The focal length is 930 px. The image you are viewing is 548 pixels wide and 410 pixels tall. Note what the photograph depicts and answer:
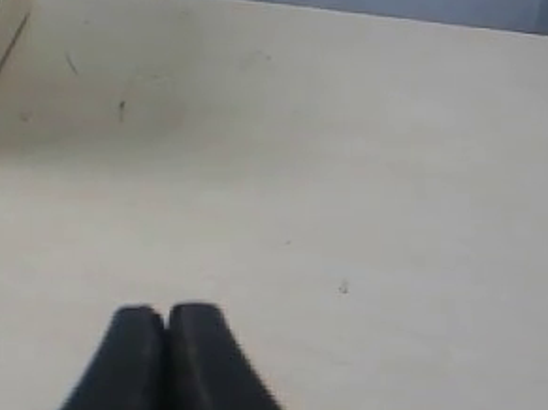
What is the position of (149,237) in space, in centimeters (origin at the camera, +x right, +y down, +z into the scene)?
(-5.8, 1.6, 43.5)

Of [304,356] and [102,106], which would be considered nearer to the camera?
[304,356]

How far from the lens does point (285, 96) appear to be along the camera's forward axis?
1.848 ft

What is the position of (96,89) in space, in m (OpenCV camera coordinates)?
(-0.105, -0.069, 0.542)

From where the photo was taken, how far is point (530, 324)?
42.6 centimetres

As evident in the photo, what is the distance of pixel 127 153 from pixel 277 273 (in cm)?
11.7

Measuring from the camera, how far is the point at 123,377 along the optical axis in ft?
0.315

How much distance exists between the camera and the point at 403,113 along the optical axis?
56.5cm

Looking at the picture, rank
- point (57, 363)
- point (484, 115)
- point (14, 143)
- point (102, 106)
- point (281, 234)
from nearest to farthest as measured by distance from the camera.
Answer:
point (57, 363) < point (281, 234) < point (14, 143) < point (102, 106) < point (484, 115)

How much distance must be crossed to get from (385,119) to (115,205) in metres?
0.184

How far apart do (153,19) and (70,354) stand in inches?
12.60

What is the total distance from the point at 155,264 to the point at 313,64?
0.232 m

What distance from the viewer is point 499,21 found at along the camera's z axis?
0.810 m

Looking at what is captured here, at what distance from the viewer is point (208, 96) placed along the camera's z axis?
55.1 cm

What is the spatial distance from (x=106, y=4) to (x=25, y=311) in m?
0.315

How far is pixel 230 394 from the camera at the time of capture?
94 mm

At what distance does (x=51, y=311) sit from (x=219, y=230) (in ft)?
0.316

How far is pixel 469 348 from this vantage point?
407 millimetres

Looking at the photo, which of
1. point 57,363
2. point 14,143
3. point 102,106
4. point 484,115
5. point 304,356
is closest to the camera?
point 57,363

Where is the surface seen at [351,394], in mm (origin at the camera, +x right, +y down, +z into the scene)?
(29, 73, 375)

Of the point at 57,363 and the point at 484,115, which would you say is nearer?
the point at 57,363

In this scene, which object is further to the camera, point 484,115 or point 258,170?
point 484,115

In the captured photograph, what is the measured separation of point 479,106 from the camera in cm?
58.6
